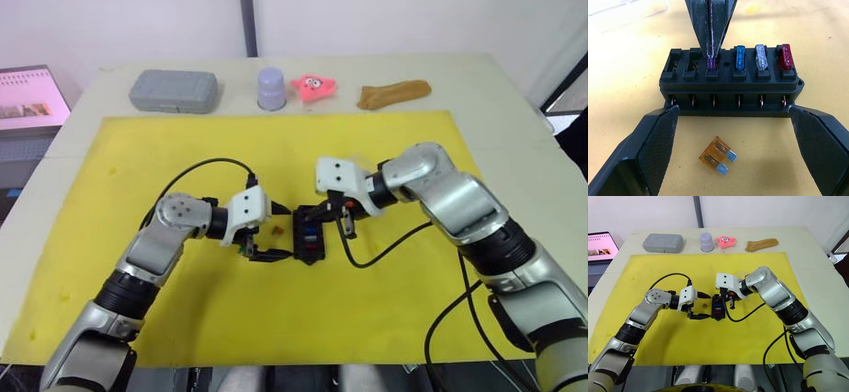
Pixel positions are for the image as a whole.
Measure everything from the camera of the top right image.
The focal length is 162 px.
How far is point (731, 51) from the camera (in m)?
0.114
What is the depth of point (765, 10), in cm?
19.8
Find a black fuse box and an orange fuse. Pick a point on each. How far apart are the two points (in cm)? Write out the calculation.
Black fuse box: at (731, 88), depth ≈ 10.3 cm
Orange fuse: at (717, 155), depth ≈ 10.3 cm
Offset across the image ≈ 4.4 cm
Depth offset = 10.3 − 10.3 = 0.0 cm
Total distance = √(offset across the image² + depth offset²) = √(4.4² + 0.0²) = 4.4 cm
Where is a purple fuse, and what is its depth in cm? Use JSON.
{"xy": [710, 62], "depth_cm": 10.2}
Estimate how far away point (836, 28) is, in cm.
16.6
